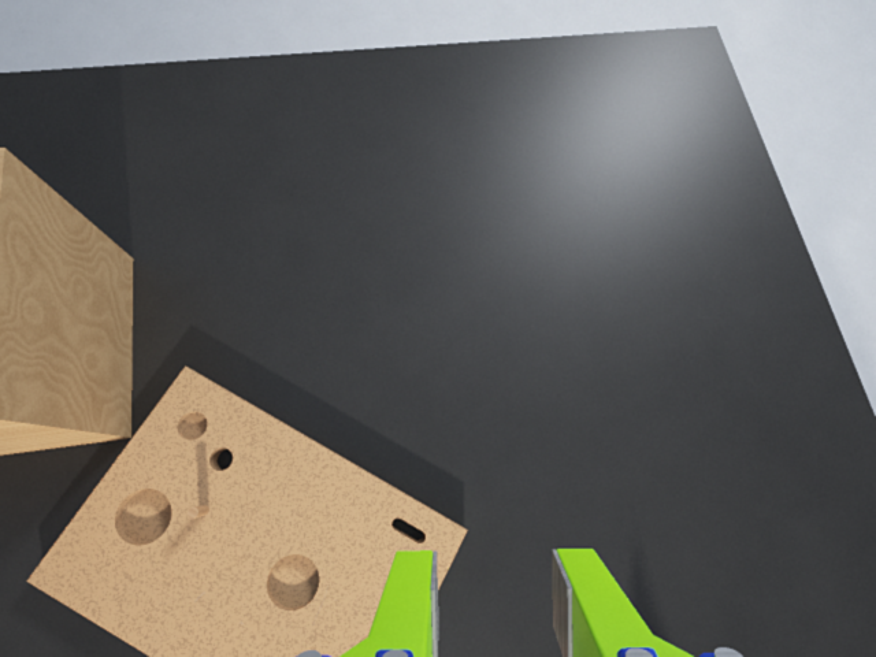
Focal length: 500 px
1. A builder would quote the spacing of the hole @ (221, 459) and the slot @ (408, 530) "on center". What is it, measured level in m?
0.104
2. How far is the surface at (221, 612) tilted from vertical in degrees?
90
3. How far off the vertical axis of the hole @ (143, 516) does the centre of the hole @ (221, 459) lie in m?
0.044
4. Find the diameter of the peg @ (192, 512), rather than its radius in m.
0.005
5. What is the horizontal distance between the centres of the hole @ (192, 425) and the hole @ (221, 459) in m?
0.024
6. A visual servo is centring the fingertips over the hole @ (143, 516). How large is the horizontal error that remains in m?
0.147
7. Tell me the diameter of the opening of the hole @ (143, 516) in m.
0.027
